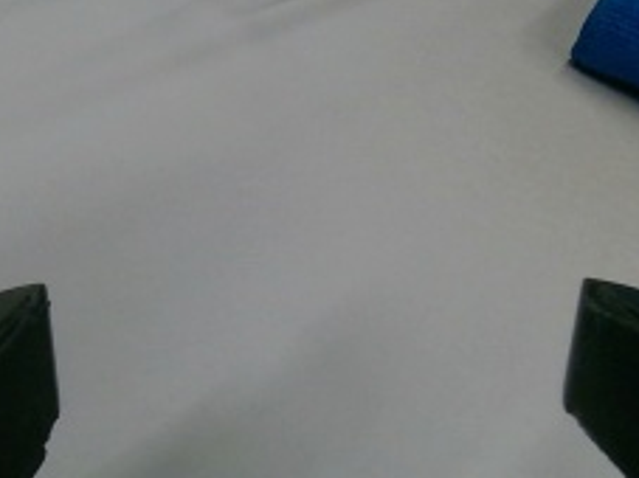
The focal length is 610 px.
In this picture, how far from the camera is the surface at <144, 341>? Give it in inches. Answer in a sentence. The camera is separated from the surface at <144, 341> by 5.9 inches.
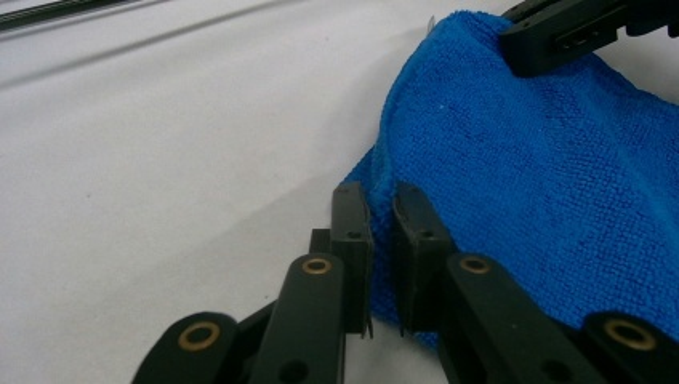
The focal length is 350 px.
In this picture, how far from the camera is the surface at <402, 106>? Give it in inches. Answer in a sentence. The camera is separated from the surface at <402, 106> by 4.8 inches.
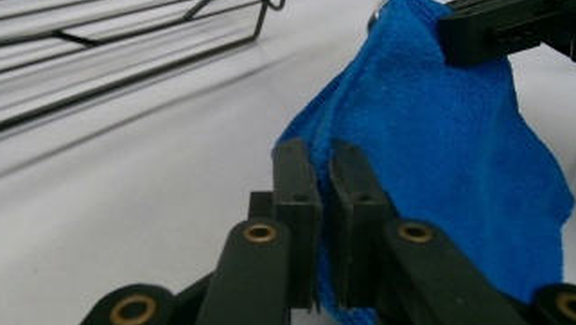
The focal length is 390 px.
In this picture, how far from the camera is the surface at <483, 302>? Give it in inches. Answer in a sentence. The camera is separated from the surface at <483, 302> by 2.1 inches.
